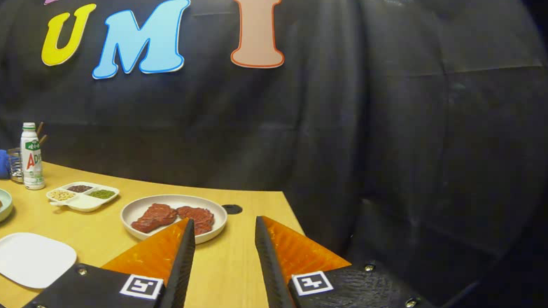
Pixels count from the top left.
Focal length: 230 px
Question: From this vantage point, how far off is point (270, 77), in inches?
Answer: 24.2 in.

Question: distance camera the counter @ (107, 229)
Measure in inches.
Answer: 12.5 in.

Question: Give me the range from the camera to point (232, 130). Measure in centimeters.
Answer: 62.8 cm.

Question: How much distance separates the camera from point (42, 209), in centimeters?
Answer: 28.3 cm.

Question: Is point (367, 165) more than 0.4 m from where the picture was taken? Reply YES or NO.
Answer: YES.

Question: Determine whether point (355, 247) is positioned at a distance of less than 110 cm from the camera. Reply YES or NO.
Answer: YES.

